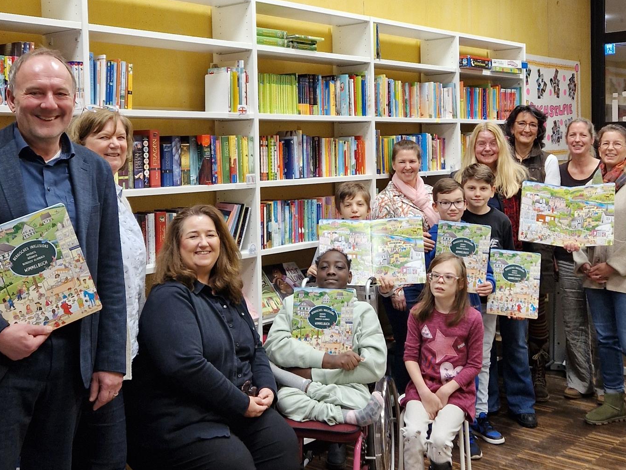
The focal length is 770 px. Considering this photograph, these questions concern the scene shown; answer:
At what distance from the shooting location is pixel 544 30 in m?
6.97

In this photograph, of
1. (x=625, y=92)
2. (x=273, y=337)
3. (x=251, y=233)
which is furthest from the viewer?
(x=625, y=92)

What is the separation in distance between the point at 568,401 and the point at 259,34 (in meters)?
2.98

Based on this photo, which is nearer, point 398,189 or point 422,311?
point 422,311

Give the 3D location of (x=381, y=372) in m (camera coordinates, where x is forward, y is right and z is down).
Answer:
(3.23, 0.29, 0.58)

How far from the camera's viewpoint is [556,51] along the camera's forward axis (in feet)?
23.3

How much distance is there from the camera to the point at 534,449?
13.4 feet

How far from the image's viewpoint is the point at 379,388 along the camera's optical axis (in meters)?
3.27

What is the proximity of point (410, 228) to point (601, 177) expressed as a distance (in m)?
1.28

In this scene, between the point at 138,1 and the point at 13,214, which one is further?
the point at 138,1

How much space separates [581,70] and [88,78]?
5627 mm

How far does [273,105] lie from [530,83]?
10.5 ft

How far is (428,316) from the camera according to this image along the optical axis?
11.7ft

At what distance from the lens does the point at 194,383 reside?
2.73 m

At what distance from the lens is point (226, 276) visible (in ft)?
9.77

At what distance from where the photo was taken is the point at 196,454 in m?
2.67

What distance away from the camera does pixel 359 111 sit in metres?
4.71

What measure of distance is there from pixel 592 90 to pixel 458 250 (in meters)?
4.42

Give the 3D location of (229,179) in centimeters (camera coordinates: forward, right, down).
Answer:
(389, -42, -28)

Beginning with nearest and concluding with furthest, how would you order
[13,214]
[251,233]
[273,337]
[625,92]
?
1. [13,214]
2. [273,337]
3. [251,233]
4. [625,92]

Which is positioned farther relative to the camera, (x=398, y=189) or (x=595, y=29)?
(x=595, y=29)

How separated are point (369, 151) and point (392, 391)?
179cm

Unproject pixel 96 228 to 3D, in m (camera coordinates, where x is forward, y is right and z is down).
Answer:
(2.37, -0.66, -0.02)
